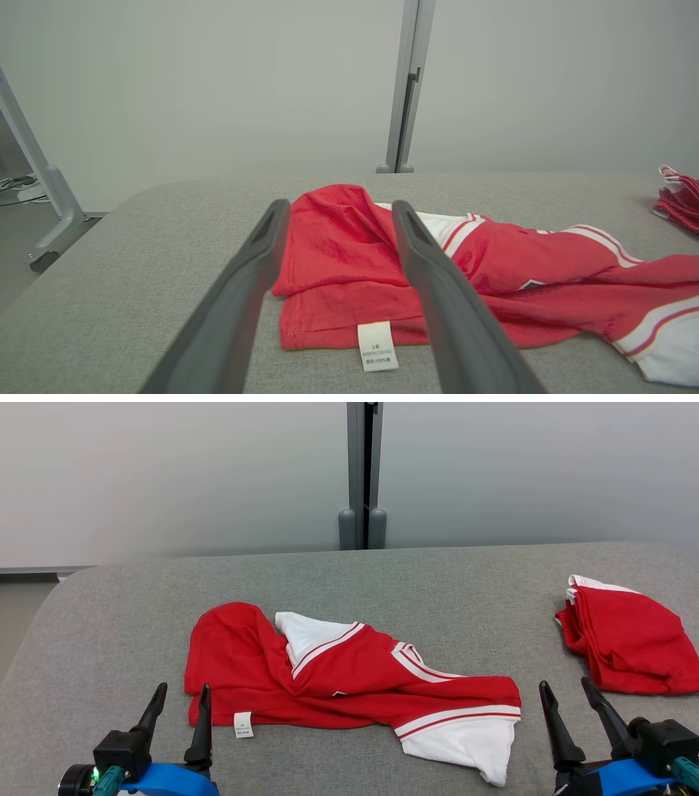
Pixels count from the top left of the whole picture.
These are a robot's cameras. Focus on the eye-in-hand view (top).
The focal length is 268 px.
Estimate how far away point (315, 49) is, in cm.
61.7
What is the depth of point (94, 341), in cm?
20.7
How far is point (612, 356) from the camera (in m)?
0.200
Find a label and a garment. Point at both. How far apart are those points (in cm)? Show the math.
Label: at (377, 346), depth ≈ 19.5 cm
Garment: at (338, 257), depth ≈ 25.5 cm
Offset across the image ≈ 5.9 cm
Depth offset = 25.5 − 19.5 = 6.0 cm
Total distance = √(offset across the image² + depth offset²) = √(5.9² + 6.0²) = 8.4 cm
